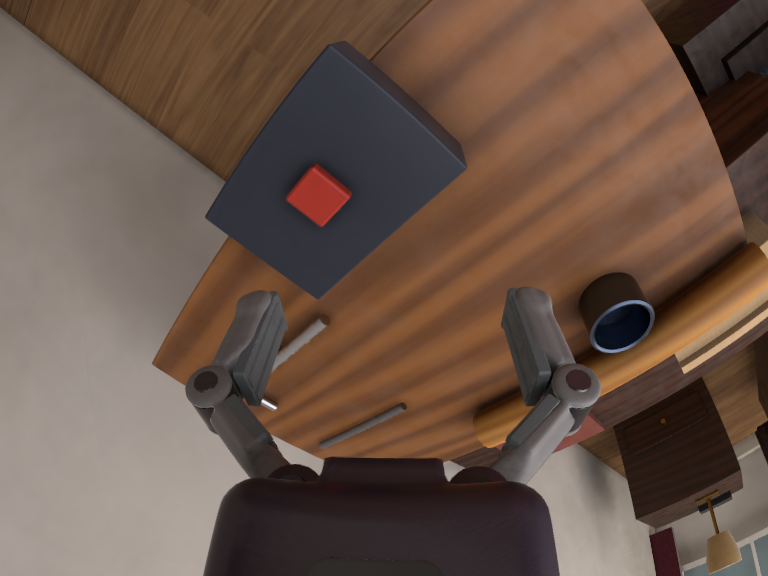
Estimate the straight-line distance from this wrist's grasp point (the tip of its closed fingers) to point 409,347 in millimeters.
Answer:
241

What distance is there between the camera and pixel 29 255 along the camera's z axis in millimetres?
544

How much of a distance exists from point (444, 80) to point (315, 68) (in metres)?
0.08

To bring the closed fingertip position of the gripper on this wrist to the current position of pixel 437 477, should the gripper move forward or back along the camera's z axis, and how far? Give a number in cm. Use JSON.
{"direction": "back", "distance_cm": 6.1}

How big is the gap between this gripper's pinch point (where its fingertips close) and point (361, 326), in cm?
22.6

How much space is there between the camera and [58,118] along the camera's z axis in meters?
0.72

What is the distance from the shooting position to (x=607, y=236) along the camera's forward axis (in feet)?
0.85

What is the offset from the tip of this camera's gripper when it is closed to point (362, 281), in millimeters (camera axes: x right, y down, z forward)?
(-20, -11, 190)

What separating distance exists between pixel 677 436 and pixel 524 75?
203.5cm

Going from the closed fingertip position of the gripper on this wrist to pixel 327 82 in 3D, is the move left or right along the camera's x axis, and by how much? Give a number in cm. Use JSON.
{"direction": "left", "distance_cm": 3.2}

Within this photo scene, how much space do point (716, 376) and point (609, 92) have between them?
7.221 feet

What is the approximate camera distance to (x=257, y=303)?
0.361ft

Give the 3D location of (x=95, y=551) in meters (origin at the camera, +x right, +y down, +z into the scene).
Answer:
(-0.457, 0.418, 0.383)

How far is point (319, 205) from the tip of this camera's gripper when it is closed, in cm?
11.3

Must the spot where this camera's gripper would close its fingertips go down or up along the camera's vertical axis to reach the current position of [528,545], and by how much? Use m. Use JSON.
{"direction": "down", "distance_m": 0.032}

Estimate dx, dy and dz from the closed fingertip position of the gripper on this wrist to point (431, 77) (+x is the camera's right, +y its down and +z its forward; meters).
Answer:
(0.026, -0.132, 0.086)

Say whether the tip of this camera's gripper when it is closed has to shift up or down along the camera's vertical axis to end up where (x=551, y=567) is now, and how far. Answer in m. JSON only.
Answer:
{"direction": "down", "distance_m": 0.036}

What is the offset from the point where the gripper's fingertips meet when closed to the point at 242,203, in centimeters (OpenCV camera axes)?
(-9.1, -5.9, 10.5)

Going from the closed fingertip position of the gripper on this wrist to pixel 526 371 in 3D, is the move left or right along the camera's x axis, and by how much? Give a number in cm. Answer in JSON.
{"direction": "right", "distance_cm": 3.4}

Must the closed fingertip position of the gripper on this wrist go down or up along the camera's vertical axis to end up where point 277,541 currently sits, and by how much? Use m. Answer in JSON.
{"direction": "down", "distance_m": 0.032}
